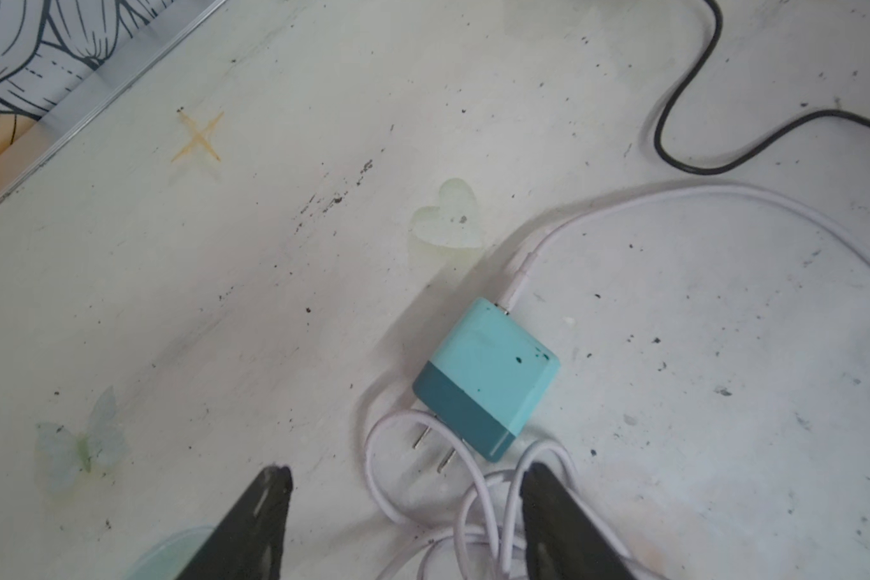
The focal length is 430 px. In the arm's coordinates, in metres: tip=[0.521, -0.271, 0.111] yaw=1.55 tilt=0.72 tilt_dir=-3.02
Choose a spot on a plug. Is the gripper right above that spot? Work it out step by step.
Plug: pixel (485, 375)
Going straight down, the gripper lands at: (429, 431)
Error right in the image ≈ 0.024 m
Error up in the image ≈ 0.022 m
Image right, in the arm's axes = (cos(yaw), sin(yaw)) = (cos(1.55), sin(1.55)) = (0.021, 1.000)
Image up, in the arm's axes = (-sin(yaw), cos(yaw)) = (-1.000, 0.021)
Move = error right * image right + error up * image up = 0.024 * (0.021, 1.000) + 0.022 * (-1.000, 0.021) = (-0.021, 0.024) m
Goal = tip + move = (0.521, -0.271) + (-0.021, 0.024) = (0.500, -0.247) m
Length of the move = sqrt((-0.021)^2 + 0.024^2) = 0.032 m
Lined up (within 0.02 m)? 0.032 >= 0.02, so no
